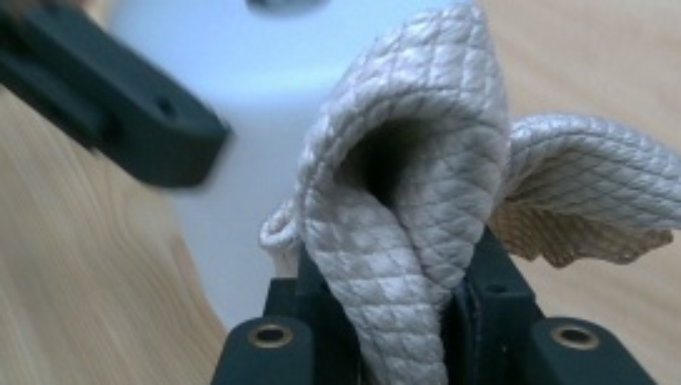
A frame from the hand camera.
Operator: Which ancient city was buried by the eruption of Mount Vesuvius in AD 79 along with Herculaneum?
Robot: Pompeii was buried by that eruption.
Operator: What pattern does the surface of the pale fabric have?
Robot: It has a quilted-looking grid of small diamond shapes.
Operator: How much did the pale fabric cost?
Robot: I can't tell what the fabric cost from a photo.
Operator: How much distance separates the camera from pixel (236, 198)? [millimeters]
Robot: 99
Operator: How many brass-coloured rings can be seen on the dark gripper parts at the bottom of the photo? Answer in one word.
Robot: Two
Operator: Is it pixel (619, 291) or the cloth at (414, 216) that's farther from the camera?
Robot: pixel (619, 291)
